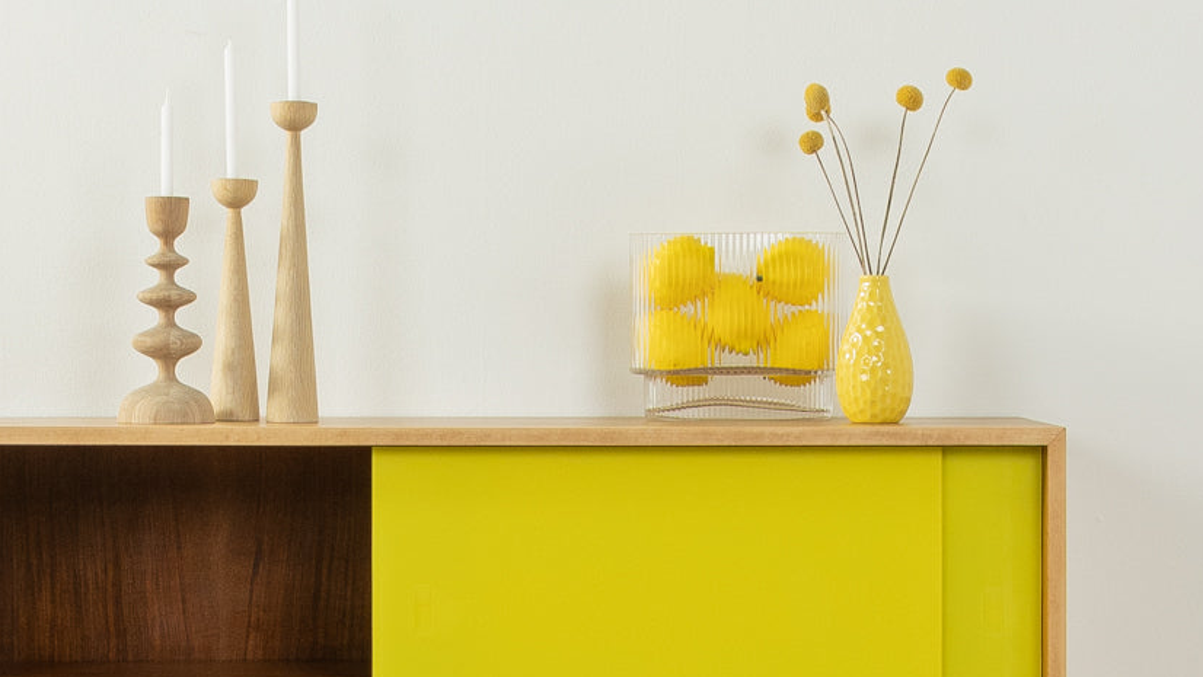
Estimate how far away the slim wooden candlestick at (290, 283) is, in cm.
216.8
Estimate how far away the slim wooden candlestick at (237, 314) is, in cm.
221.1
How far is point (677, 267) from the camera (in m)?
2.22
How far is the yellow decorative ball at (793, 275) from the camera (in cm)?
221.7
